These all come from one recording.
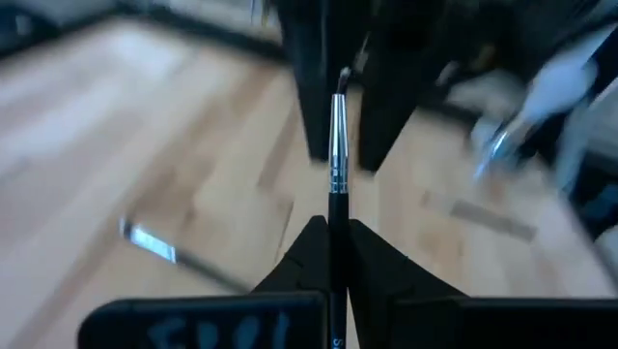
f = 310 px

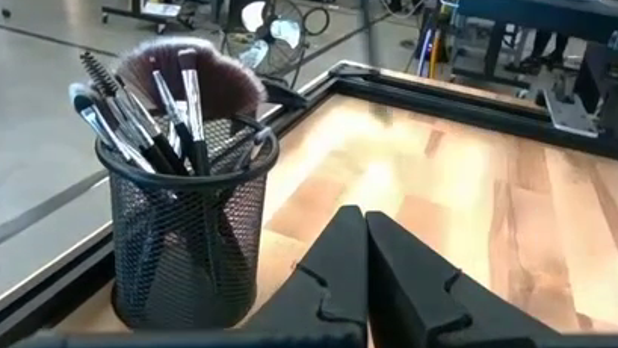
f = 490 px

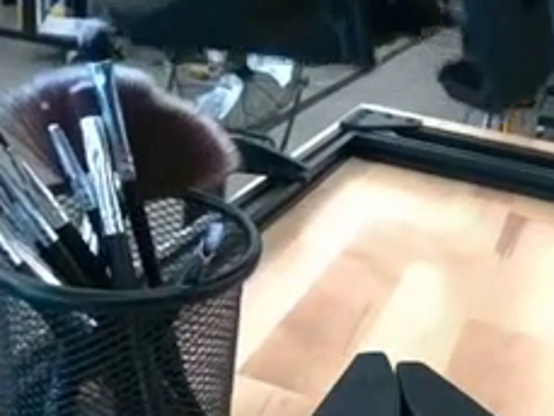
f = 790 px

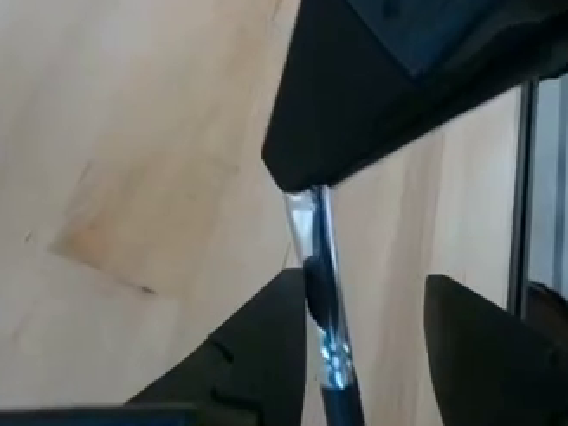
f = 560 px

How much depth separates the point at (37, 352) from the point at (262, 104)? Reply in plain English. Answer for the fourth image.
About 62 millimeters.
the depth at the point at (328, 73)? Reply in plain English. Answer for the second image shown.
Around 660 millimeters.
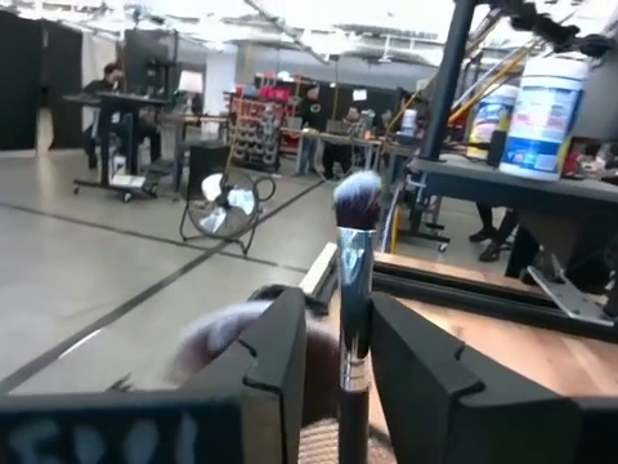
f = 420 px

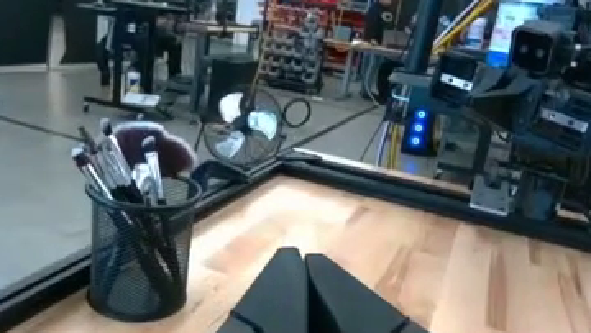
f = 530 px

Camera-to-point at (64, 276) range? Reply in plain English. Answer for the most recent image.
Looks like 351 millimeters.
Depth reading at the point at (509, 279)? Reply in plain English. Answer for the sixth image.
Depth: 445 millimeters.
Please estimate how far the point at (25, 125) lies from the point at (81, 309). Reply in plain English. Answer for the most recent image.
Best guess: 2828 millimeters.
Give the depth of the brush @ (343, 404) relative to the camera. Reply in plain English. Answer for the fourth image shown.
106 millimeters from the camera.
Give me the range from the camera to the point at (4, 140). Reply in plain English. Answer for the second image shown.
Its depth is about 2141 millimeters.
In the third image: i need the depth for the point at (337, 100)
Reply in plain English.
3832 millimeters or so.
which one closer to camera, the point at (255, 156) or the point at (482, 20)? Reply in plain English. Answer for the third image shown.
It looks like the point at (482, 20) is nearer.
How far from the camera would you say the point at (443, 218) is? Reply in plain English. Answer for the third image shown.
The depth is 551 millimeters.
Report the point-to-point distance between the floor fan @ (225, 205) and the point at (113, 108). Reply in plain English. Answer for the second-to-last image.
Roughly 1526 millimeters.
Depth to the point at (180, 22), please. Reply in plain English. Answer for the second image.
Roughly 3978 millimeters.
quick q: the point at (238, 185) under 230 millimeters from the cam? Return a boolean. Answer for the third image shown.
False
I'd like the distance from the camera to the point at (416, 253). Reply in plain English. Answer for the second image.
83 millimeters from the camera.
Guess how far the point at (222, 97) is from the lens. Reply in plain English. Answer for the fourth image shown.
I'd estimate 202 millimeters.
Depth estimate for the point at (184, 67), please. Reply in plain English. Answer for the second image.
I'd say 267 millimeters.
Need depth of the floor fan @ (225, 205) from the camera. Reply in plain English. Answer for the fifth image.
3044 millimeters, roughly.
